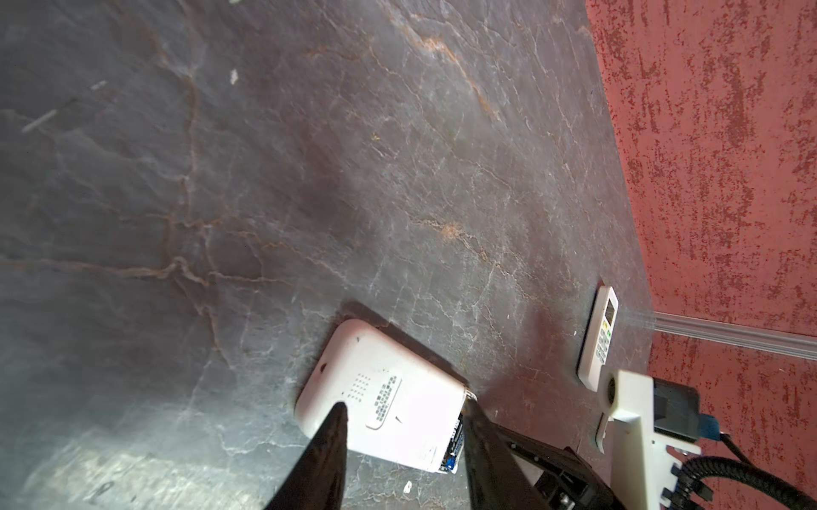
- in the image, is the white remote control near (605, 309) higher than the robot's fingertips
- Yes
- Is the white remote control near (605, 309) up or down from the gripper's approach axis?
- Down
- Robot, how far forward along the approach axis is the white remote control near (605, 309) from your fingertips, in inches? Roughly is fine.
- 10 inches
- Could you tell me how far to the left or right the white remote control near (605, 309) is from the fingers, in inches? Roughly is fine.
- Right by 11 inches
